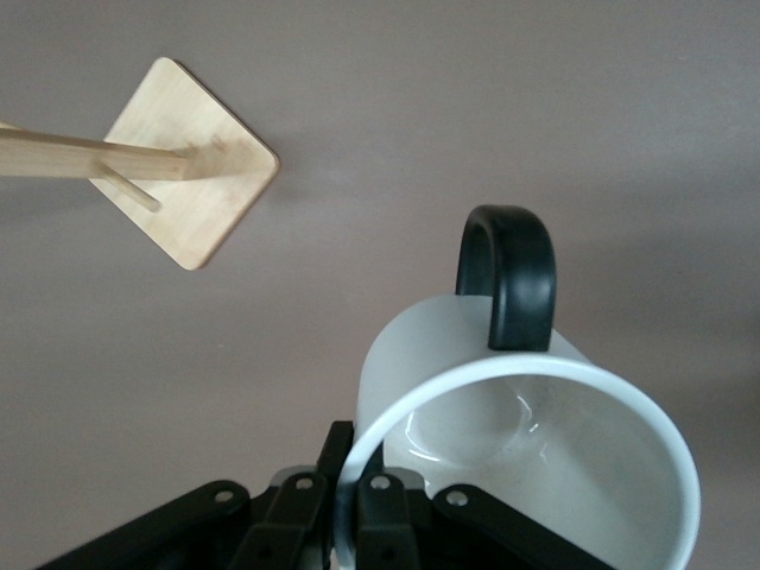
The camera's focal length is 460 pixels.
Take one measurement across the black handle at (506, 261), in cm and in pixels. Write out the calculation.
Real size ≈ 4.1 cm
Edges: (503, 350), (508, 207)
Apparent size = √((508 − 503)² + (350 − 207)²) = 143 px
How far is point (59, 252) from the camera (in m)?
0.533
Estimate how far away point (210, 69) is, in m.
0.461
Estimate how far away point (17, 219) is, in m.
0.532
